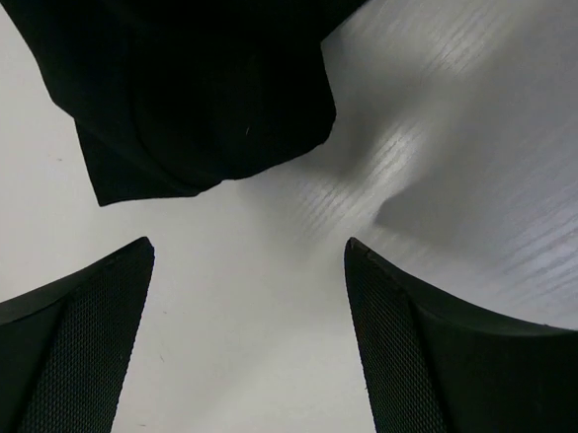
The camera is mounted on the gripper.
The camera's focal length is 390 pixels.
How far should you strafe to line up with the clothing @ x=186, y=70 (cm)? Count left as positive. 2.5
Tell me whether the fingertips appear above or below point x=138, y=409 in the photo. above
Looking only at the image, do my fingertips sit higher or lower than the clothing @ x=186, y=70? lower
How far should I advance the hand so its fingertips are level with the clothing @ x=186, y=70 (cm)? 5.7
